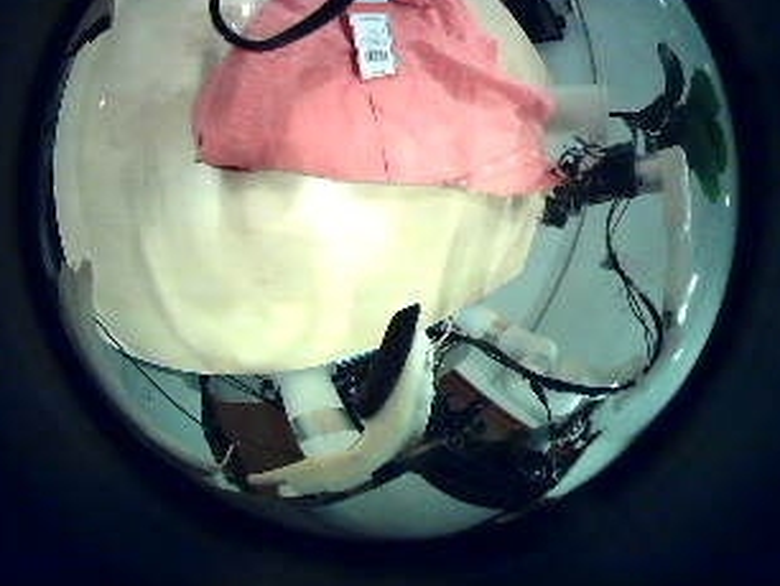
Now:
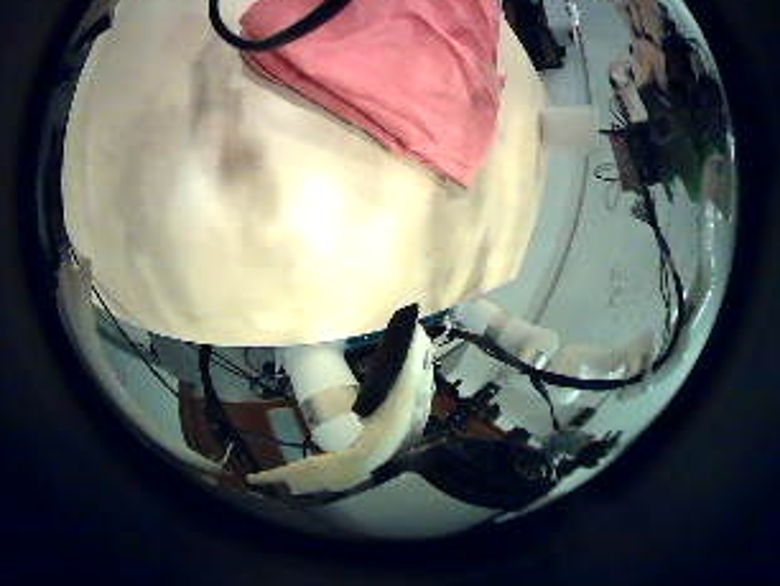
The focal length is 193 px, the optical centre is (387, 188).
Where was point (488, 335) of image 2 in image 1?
[487, 340]
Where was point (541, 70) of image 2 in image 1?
[539, 42]
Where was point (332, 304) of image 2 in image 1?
[309, 340]
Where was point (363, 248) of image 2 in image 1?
[328, 292]
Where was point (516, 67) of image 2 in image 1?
[514, 48]
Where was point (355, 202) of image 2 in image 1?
[308, 253]
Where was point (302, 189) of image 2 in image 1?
[246, 251]
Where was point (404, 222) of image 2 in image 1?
[373, 260]
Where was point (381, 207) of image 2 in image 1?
[340, 252]
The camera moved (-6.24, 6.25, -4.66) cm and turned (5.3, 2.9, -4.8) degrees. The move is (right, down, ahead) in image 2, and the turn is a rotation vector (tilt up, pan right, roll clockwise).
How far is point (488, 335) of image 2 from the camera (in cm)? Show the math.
Same point in image 1: (487, 340)
Lens distortion: too large to triangulate
Depth by eye ≈ 39.5 cm
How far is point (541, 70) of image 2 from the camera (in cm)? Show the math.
Same point in image 1: (539, 42)
Lens distortion: too large to triangulate
Depth by eye ≈ 104.1 cm
